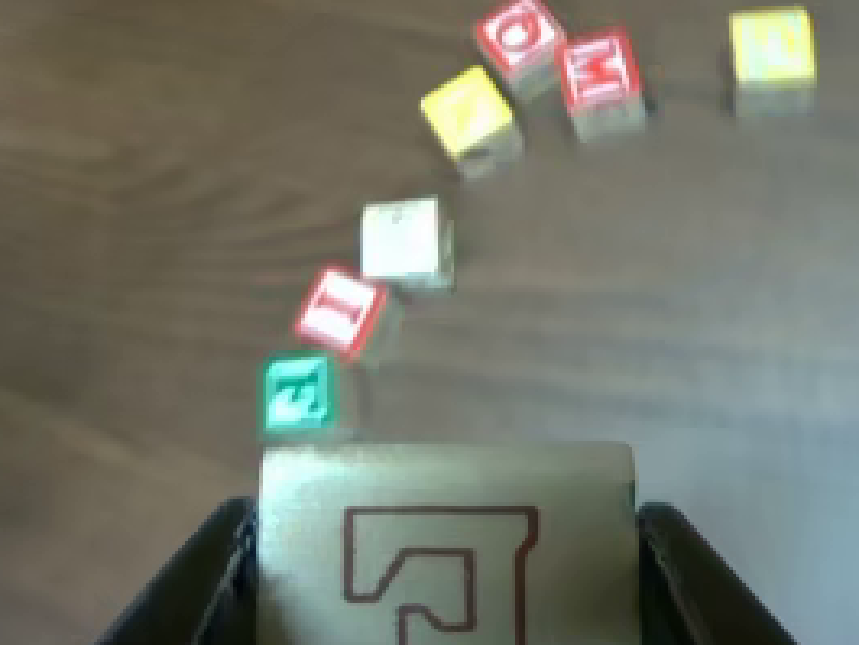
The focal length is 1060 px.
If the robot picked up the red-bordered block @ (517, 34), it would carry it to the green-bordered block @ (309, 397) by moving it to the left in the frame.
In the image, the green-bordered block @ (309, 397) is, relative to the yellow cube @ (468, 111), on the left.
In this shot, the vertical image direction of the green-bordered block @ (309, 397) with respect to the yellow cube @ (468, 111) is down.
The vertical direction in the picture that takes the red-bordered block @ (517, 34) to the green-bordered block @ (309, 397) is down.
